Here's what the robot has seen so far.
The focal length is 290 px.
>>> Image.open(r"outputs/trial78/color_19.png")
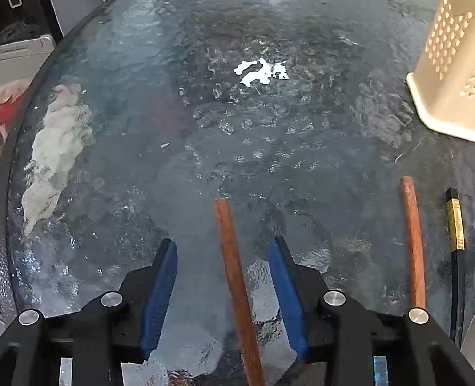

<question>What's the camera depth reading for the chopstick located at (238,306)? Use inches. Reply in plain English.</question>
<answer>Estimated at 4.8 inches.</answer>
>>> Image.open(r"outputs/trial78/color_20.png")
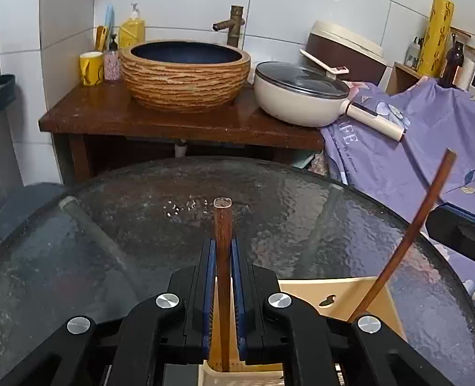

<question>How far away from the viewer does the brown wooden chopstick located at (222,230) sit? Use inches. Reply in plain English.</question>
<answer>Roughly 4.8 inches from the viewpoint.</answer>
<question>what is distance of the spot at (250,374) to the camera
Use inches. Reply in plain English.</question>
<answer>The depth is 5.6 inches.</answer>
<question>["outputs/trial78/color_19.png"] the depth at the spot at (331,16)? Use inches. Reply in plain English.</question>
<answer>It's about 9.7 inches away.</answer>
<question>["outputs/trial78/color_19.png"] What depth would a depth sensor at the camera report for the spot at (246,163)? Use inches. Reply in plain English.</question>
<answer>The camera is 6.2 inches from the spot at (246,163).</answer>
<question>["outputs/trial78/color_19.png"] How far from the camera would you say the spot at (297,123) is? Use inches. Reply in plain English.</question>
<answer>About 6.7 inches.</answer>
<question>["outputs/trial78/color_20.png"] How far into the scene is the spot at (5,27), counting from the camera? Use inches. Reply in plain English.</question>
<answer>It's 19.7 inches away.</answer>
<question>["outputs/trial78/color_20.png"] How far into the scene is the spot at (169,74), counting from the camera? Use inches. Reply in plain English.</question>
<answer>Close to 25.2 inches.</answer>
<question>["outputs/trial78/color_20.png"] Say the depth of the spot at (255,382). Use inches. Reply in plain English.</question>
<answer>I'd say 6.1 inches.</answer>
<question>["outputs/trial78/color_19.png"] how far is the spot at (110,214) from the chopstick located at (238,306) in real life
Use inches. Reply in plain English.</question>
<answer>Straight line: 3.1 inches.</answer>
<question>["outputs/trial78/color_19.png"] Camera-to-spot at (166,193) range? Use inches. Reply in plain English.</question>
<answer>It's about 5.8 inches away.</answer>
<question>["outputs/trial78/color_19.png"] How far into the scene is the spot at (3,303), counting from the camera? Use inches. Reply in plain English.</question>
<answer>4.3 inches from the camera.</answer>
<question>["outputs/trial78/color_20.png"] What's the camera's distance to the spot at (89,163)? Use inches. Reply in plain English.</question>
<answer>Its depth is about 30.2 inches.</answer>
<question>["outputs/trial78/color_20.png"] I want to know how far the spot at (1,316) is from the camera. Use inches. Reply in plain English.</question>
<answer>9.8 inches from the camera.</answer>
